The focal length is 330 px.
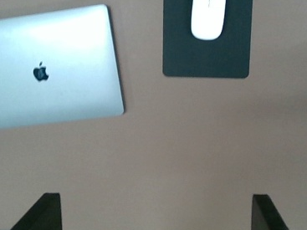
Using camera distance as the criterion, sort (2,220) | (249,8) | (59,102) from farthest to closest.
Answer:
(2,220) > (59,102) > (249,8)

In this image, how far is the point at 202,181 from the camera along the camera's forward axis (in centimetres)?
66.9

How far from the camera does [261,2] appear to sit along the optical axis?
1.860ft

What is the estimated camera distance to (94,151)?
0.679m

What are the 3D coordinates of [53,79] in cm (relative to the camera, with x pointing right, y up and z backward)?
(-19.4, 6.9, -64.1)

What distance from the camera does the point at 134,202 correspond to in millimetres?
698

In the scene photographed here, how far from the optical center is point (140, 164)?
0.675m

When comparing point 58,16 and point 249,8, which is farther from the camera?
point 58,16

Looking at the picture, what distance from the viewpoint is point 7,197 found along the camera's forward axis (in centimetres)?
72.9

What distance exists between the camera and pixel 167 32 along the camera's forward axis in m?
0.601

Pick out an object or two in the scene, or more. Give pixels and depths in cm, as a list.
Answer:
- mouse [206,7]: 56.1 cm
- laptop [41,66]: 63.7 cm

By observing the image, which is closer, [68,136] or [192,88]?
[192,88]

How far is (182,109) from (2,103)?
0.360 metres

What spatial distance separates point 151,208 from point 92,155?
0.165 m

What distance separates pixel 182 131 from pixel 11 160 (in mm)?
364

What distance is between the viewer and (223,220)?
2.249ft

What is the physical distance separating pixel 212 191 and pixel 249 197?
76 mm

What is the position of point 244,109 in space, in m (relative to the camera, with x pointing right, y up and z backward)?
(0.178, 0.012, -0.621)
